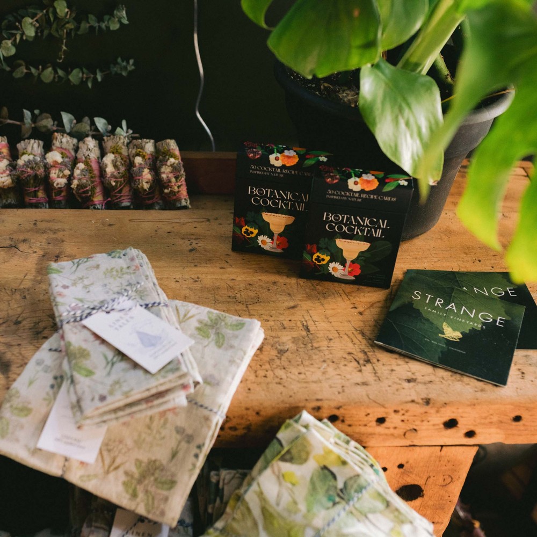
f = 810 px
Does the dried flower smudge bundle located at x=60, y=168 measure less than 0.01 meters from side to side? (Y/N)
N
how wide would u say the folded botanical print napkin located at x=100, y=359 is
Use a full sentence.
The true width of the folded botanical print napkin located at x=100, y=359 is 0.100 meters.
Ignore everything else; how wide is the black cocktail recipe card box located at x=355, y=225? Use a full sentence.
From the image, the width of the black cocktail recipe card box located at x=355, y=225 is estimated at 0.097 meters.
